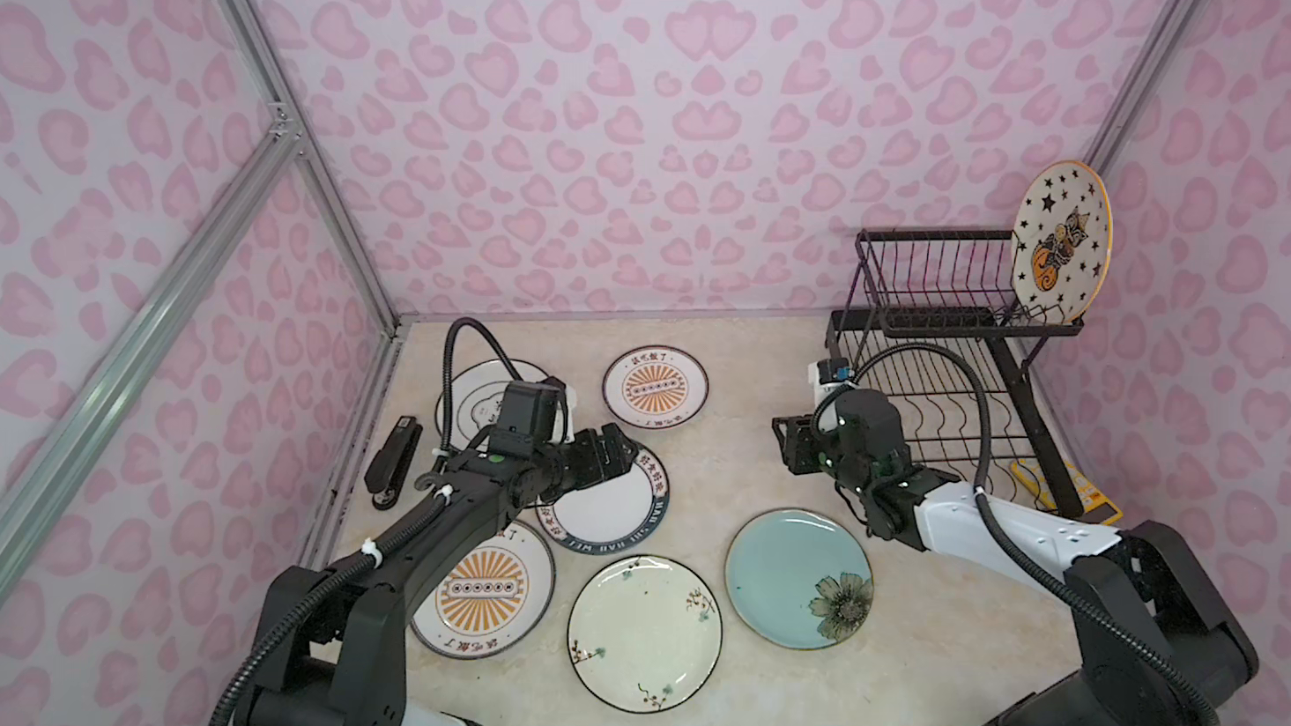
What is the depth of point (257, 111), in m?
0.90
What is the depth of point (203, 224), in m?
0.79
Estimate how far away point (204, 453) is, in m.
0.81
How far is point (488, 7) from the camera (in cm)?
86.2
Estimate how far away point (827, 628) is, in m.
0.85
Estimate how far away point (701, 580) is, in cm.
89.3
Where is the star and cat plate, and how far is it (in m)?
(1061, 223), 0.901 m
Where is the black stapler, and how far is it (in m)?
(405, 436), 1.038 m
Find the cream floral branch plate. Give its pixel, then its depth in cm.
(645, 633), 85.6 cm
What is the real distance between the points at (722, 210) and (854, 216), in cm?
22.2
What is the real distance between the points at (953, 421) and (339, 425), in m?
1.02
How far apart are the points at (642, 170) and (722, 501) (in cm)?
52.8
